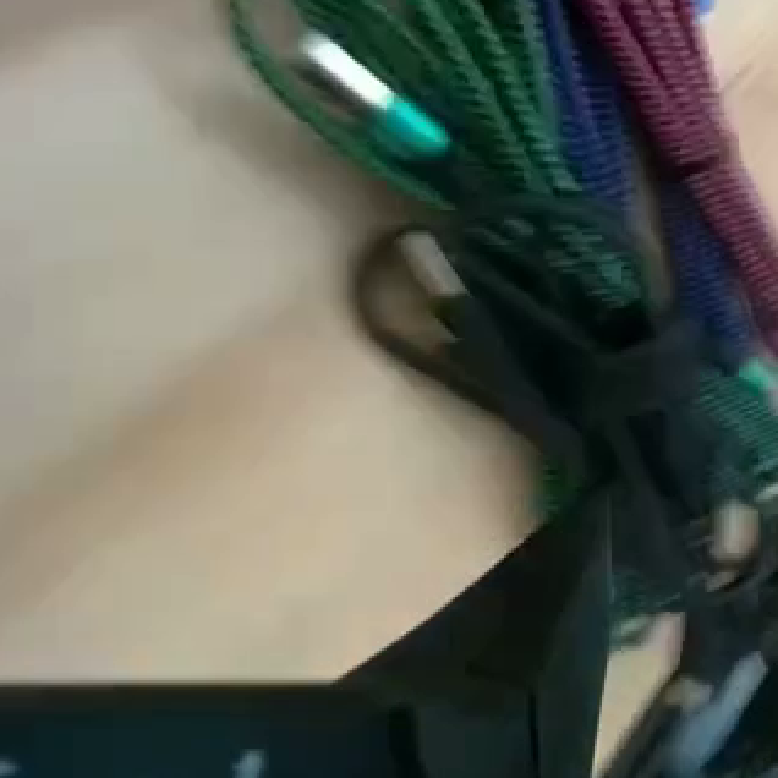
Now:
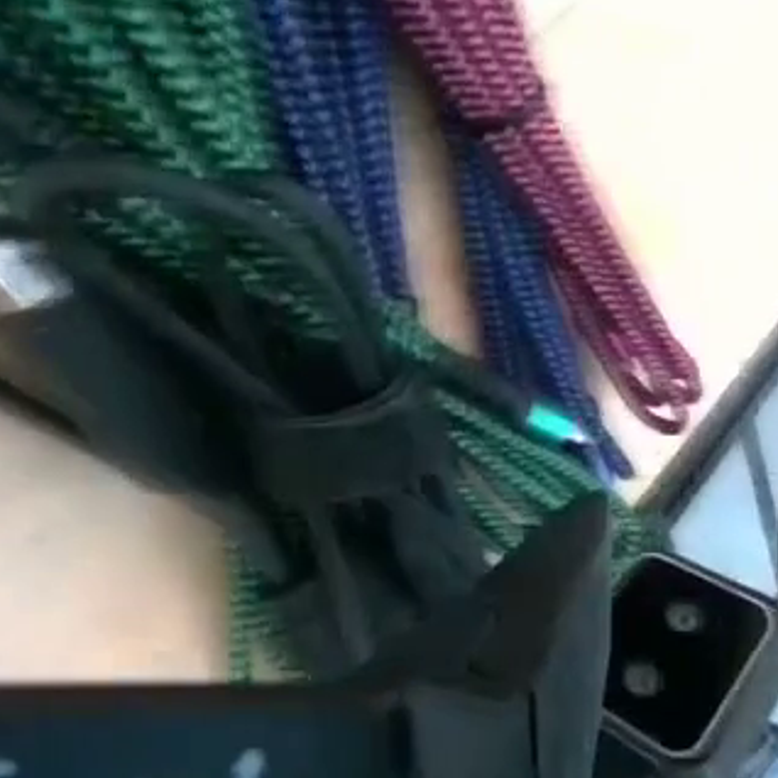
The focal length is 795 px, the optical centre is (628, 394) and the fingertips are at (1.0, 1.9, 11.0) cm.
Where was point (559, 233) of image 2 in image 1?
[738, 249]
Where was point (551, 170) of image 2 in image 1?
[736, 200]
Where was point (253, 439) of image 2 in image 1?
[570, 376]
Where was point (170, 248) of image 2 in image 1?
[519, 246]
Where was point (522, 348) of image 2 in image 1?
[713, 343]
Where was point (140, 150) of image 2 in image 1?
[518, 190]
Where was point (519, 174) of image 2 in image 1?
[713, 204]
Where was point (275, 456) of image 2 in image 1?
[586, 384]
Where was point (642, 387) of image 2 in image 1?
out of view
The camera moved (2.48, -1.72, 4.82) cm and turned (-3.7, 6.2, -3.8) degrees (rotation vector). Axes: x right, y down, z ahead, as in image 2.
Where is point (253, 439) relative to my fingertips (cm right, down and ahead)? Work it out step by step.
In image 1: (570, 376)
Lens distortion: small
Corrected for the turn = (570, 376) rotated by (3.7, -6.2, 3.8) degrees = (485, 317)
Parallax in x = 485 − 253 = 232 px
Pixels from centre = 485 − 628 = -143 px
Depth = (focal length × move right − pixels from centre × move ahead) ÷ parallax = (795 × 2.48 − (-143) × 4.82) ÷ 232 = (1971.6 − (-689.26)) ÷ 232 = 2660.86 ÷ 232 = 11.5 cm
Right of the camera = (x − centre x) × depth ÷ focal length = (253 − 628) × 11.5 ÷ 795 = -5.4 cm
Down from the camera = (y − centre y) × depth ÷ focal length = (439 − 394) × 11.5 ÷ 795 = 0.7 cm
Offset = (right, down, depth) − fingertips = (-5.4, 0.7, 11.5) − (1.0, 1.9, 11.0) = (-6.4, -1.2, 0.5) cm
Between the fingers? no
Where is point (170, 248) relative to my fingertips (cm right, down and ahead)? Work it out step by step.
In image 1: (519, 246)
Lens distortion: small
Corrected for the turn = (519, 246) rotated by (3.7, -6.2, 3.8) degrees = (440, 178)
Parallax in x = 440 − 170 = 270 px
Pixels from centre = 440 − 628 = -188 px
Depth = (focal length × move right − pixels from centre × move ahead) ÷ parallax = (795 × 2.48 − (-188) × 4.82) ÷ 270 = (1971.6 − (-906.16)) ÷ 270 = 2877.76 ÷ 270 = 10.7 cm
Right of the camera = (x − centre x) × depth ÷ focal length = (170 − 628) × 10.7 ÷ 795 = -6.2 cm
Down from the camera = (y − centre y) × depth ÷ focal length = (248 − 394) × 10.7 ÷ 795 = -2.0 cm
Offset = (right, down, depth) − fingertips = (-6.2, -2.0, 10.7) − (1.0, 1.9, 11.0) = (-7.2, -3.9, -0.3) cm
Between the fingers? no
